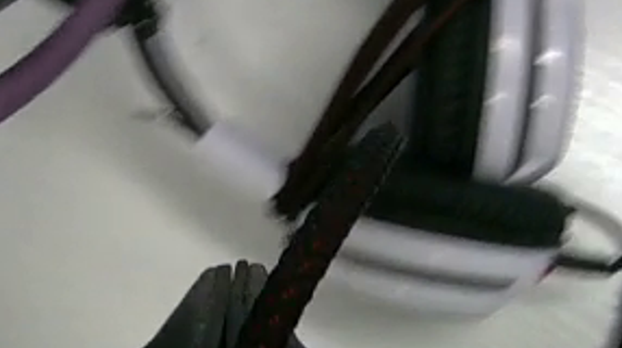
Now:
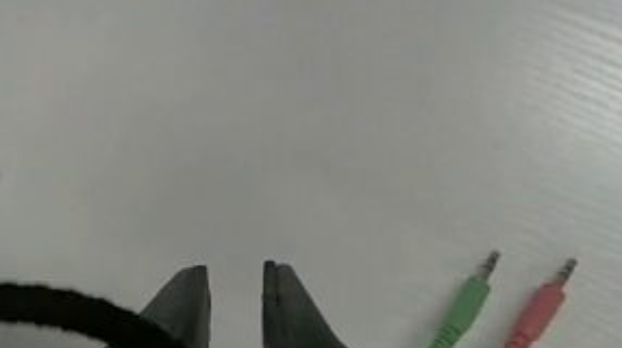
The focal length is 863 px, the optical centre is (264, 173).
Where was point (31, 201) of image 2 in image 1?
[232, 62]
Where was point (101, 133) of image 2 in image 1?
[300, 16]
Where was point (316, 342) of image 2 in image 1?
on the gripper
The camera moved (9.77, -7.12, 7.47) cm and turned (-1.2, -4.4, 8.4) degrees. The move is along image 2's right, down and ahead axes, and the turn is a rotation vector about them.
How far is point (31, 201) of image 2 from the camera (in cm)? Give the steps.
Same point in image 1: (232, 62)
Lens distortion: small
Corrected for the turn = (232, 62) rotated by (1.2, 4.4, -8.4) degrees = (281, 45)
Parallax in x = 281 - 31 = 250 px
Pixels from centre = 281 - 264 = 17 px
Depth = (focal length × move right - pixels from centre × move ahead) / parallax = (863 × 9.77 - 17 × 7.47) / 250 = (8431.51 - 126.99) / 250 = 8304.52 / 250 = 33.2 cm
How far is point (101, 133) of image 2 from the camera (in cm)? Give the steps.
Same point in image 1: (300, 16)
Lens distortion: small
Corrected for the turn = (300, 16) rotated by (1.2, 4.4, -8.4) degrees = (342, -12)
Parallax in x = 342 - 101 = 241 px
Pixels from centre = 342 - 264 = 78 px
Depth = (focal length × move right - pixels from centre × move ahead) / parallax = (863 × 9.77 - 78 × 7.47) / 241 = (8431.51 - 582.66) / 241 = 7848.85 / 241 = 32.6 cm
